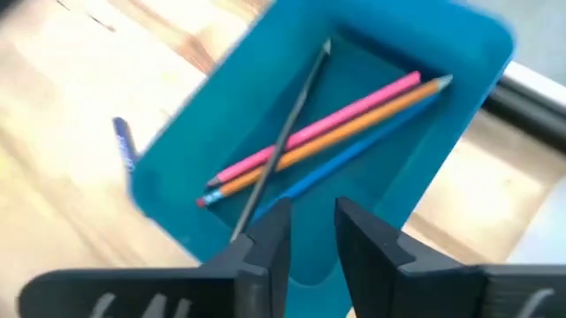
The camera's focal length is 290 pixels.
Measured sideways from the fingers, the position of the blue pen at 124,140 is 13.6 centimetres left.
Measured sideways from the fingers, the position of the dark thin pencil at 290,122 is 0.9 centimetres left.
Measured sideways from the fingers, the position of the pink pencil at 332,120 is 1.8 centimetres right.
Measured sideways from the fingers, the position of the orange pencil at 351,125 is 2.9 centimetres right.
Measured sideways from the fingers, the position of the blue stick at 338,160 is 2.2 centimetres right.
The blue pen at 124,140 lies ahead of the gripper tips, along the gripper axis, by 11.2 centimetres.
